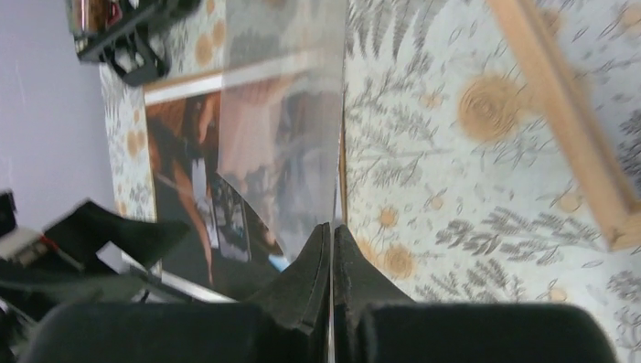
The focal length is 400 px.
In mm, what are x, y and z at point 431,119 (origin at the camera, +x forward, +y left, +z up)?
(289, -82, 46)

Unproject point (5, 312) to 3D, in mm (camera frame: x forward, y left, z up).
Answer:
(368, 289, -120)

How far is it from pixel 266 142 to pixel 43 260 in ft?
0.764

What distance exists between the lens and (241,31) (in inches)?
17.08

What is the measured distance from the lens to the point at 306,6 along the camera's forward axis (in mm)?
361

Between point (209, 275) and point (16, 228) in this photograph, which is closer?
point (16, 228)

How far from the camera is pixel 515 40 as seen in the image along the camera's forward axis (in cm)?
22.7

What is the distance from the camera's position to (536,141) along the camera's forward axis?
240mm

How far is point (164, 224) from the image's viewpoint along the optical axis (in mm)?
403

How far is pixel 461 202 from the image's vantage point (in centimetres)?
28.1

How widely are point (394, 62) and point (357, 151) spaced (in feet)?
0.261

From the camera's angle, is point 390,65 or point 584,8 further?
point 390,65

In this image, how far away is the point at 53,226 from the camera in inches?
15.11

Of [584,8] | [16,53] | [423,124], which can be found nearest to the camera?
[584,8]

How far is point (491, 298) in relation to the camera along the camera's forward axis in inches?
10.75

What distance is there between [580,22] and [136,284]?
35.4 centimetres

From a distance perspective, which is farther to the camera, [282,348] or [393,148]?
[393,148]

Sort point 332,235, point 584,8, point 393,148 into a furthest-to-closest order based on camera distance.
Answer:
1. point 393,148
2. point 584,8
3. point 332,235

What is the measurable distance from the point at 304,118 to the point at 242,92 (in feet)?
0.343

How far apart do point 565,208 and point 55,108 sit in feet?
2.747

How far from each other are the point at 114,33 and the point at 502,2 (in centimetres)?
50.6

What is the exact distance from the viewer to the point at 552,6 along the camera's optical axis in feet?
0.739

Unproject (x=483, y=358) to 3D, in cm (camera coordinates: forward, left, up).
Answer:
(3.0, -1.3, -1.4)
